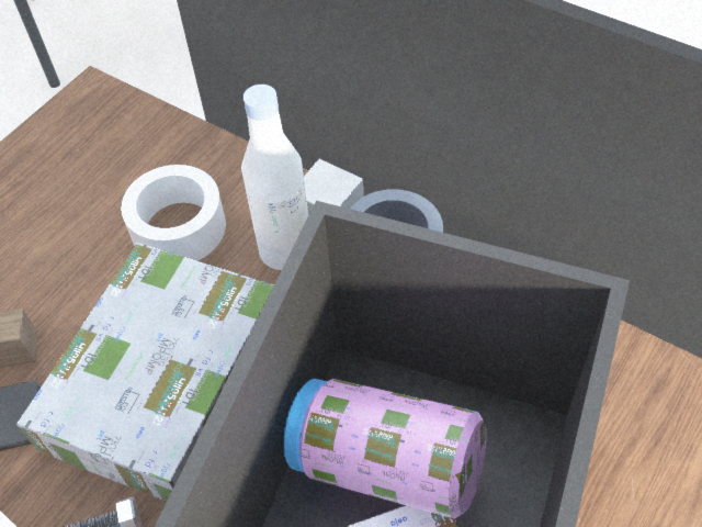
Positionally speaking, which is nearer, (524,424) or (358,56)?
(524,424)

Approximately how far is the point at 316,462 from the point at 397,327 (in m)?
0.17

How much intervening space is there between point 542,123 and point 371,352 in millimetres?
364

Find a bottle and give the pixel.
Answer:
(272, 179)

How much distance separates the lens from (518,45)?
98.5cm

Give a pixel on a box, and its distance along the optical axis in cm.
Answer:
(146, 370), 83.7 cm

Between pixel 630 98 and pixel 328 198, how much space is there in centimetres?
34.0

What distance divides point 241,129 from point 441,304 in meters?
0.76

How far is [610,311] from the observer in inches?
26.26

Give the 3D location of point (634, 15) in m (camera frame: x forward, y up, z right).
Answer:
(2.321, 0.649, 0.744)

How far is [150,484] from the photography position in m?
0.80

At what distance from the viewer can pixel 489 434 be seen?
2.777 feet

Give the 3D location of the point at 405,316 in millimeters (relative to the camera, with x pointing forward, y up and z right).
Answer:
(816, -49, 50)

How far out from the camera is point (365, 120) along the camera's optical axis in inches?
48.84

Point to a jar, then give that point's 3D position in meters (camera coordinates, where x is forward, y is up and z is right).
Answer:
[386, 445], at (0.699, -0.143, 0.028)

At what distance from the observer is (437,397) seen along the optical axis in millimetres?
871

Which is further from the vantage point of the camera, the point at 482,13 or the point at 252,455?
the point at 482,13

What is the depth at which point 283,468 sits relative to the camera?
2.695 feet

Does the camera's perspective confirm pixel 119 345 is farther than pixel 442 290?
Yes

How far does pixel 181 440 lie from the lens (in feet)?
2.60
